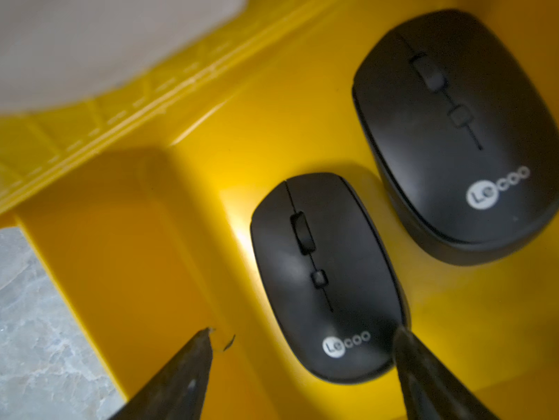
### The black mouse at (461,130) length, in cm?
close to 9.1 cm

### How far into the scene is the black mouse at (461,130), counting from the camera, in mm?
It's 85 mm away.

